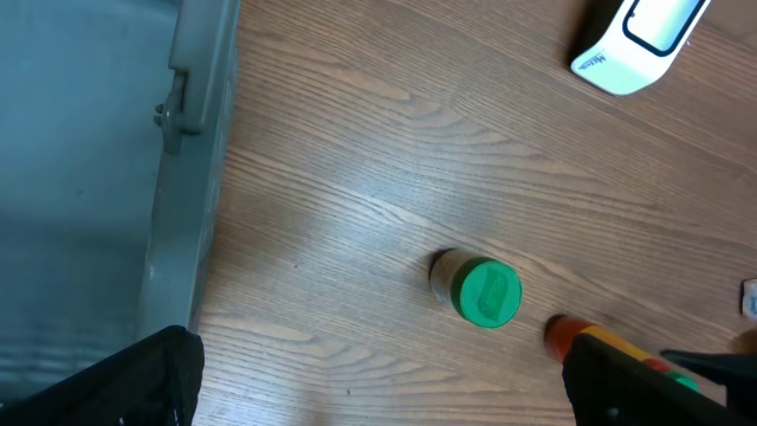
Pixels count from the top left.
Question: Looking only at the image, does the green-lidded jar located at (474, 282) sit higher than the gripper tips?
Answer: Yes.

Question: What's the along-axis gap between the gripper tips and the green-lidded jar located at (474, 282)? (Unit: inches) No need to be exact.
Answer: Ignoring sideways offset, the green-lidded jar located at (474, 282) is ahead of the fingertips along the tool axis by 9 in.

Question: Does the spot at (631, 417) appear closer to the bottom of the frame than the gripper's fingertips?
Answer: Yes.

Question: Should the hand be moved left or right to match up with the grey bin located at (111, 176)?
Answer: Relative to the gripper, the grey bin located at (111, 176) is on the left.

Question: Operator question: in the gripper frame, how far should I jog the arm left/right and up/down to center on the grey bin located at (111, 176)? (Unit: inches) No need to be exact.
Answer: To center the grey bin located at (111, 176) on the tool axis, the gripper moves 10 in left and 2 in down.

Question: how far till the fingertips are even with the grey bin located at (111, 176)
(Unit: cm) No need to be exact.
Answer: The grey bin located at (111, 176) lies ahead of the gripper tips, along the gripper axis, by 27 cm.

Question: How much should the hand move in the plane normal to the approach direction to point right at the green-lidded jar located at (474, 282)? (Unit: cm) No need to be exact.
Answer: To center the green-lidded jar located at (474, 282) on the tool axis, the gripper moves 9 cm right and 14 cm down.

